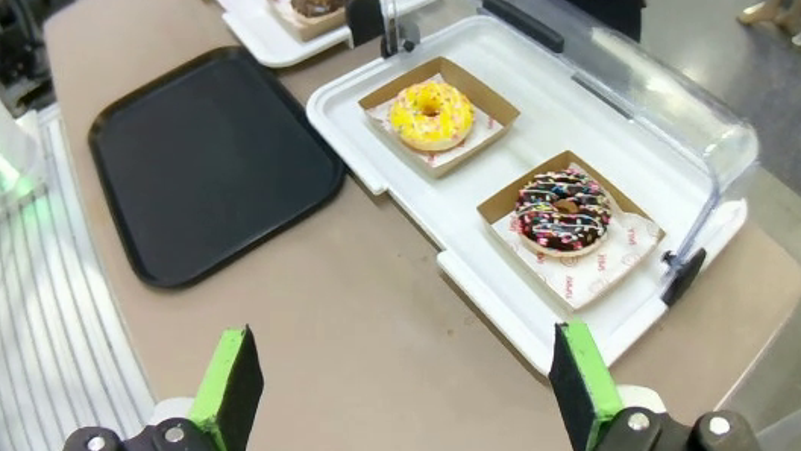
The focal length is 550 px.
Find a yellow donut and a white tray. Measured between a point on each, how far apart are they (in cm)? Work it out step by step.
Yellow donut: at (431, 116), depth ≈ 62.8 cm
White tray: at (566, 119), depth ≈ 64.1 cm
Gap across the image ≈ 16.1 cm
Depth gap = 64.1 - 62.8 = 1.3 cm
Straight-line distance = √(gap across the image² + depth gap²) = √(16.1² + 1.3²) = 16.2 cm
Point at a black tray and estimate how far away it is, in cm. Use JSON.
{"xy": [213, 161], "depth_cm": 61.6}
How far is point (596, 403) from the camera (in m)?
0.095
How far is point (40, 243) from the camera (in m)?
0.689
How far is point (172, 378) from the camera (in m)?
0.441
